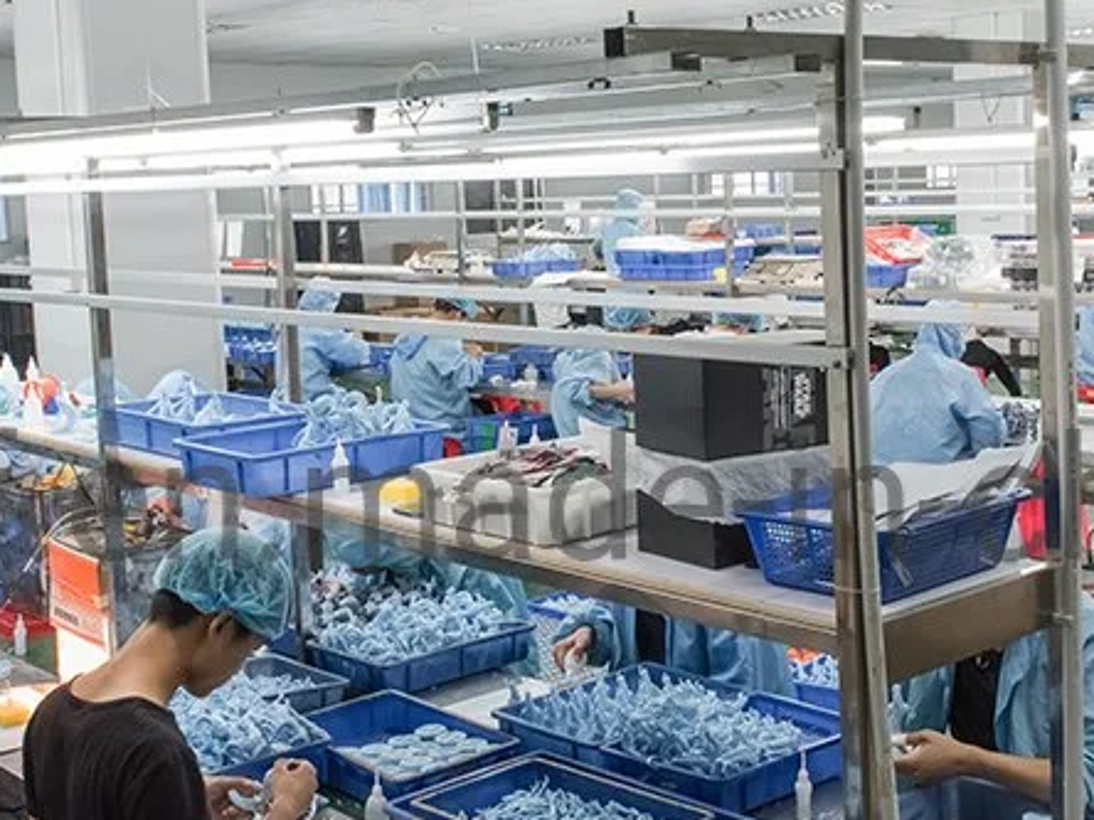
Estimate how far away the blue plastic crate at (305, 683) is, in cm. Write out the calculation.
Endpoints: (245, 665), (341, 701)
Physical size ≈ 25.2 cm
Apparent size = √((341 − 245)² + (701 − 665)²) = 103 px
Focal length ≈ 1700 px
Depth = focal length × physical size ÷ apparent size = 1700 × 25.2 ÷ 103 = 415.9 cm
